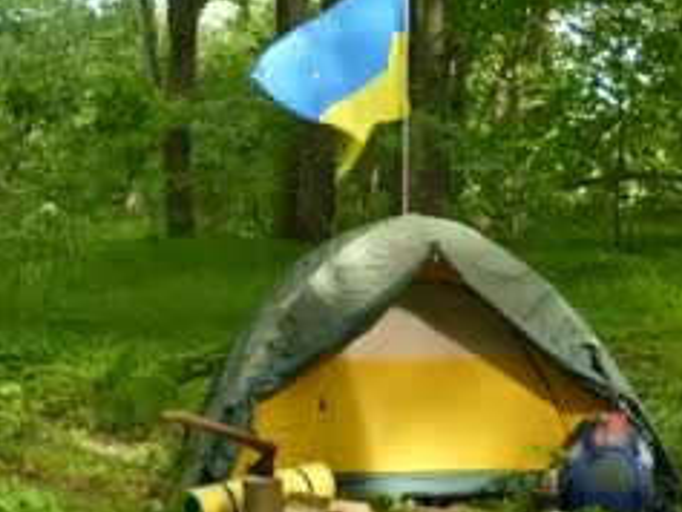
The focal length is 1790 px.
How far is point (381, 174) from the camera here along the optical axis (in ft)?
75.0

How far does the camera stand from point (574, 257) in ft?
60.0

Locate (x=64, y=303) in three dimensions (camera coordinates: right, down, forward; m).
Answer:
(-2.41, 0.41, 15.71)

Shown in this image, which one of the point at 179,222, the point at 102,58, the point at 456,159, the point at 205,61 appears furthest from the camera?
the point at 205,61

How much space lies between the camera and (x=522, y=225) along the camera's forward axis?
2014 cm

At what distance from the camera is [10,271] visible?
1850 centimetres

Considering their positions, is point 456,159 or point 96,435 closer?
point 96,435

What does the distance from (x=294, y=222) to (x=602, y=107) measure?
3.90m

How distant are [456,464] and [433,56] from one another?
9.80 m

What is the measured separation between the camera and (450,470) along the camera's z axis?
943cm

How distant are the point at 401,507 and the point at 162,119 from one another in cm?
1301

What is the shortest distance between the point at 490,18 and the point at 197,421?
13.4 metres

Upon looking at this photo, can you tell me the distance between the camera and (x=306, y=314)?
9317 mm

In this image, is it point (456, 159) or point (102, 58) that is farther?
point (102, 58)

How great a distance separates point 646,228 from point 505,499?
14650mm

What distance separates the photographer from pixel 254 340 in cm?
936

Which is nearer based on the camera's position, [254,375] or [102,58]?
[254,375]

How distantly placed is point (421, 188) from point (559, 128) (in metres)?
3.58

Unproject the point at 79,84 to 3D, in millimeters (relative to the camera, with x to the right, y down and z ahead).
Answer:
(-3752, -2454, 25730)

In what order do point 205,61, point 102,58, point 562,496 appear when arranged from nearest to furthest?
1. point 562,496
2. point 102,58
3. point 205,61

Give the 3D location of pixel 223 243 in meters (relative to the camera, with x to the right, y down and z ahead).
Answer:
(-1.36, -0.15, 20.66)

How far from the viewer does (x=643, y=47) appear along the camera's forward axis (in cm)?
2069

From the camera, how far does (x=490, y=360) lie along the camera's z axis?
31.3 feet
